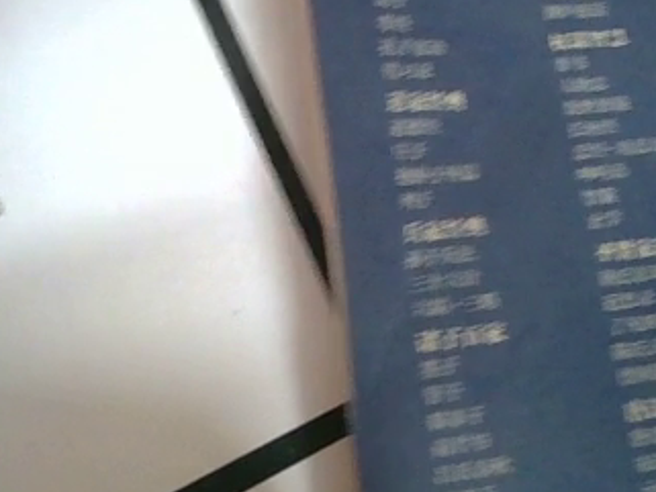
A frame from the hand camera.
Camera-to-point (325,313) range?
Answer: It's 106 millimetres away.
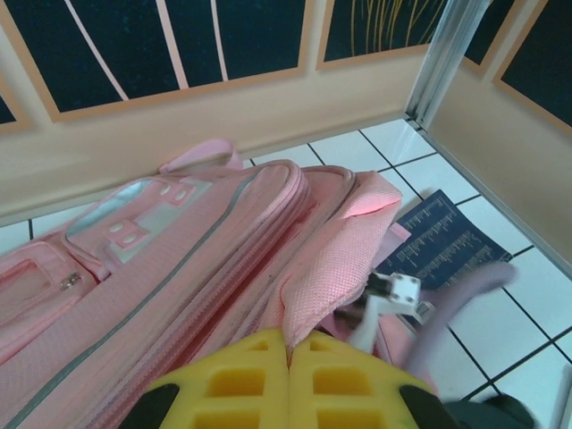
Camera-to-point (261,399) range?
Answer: It's 60 millimetres away.
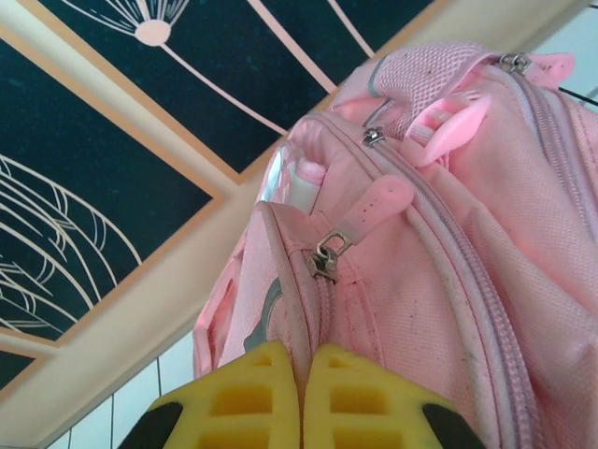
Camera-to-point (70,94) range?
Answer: It's 333 millimetres away.
